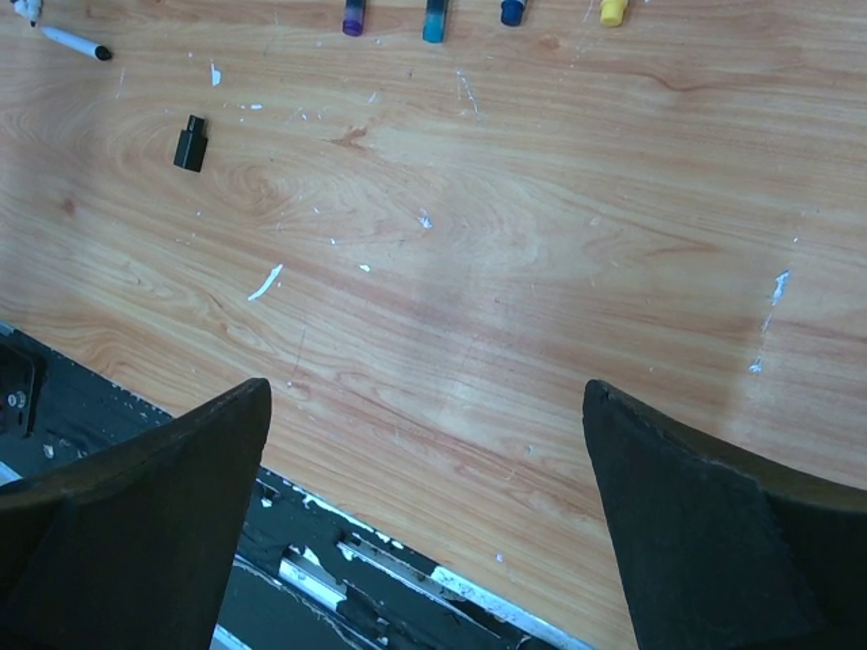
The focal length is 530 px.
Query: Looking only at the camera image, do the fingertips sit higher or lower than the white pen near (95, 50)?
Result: Lower
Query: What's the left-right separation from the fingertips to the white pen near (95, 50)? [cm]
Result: Left by 22.8 centimeters
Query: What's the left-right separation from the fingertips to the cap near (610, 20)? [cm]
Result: Right by 8.3 centimeters
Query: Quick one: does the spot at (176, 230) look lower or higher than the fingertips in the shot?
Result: Higher
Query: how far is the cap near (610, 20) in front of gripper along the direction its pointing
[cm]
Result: About 15.8 centimeters
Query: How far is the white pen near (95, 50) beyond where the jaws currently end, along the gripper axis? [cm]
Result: About 29.9 centimeters
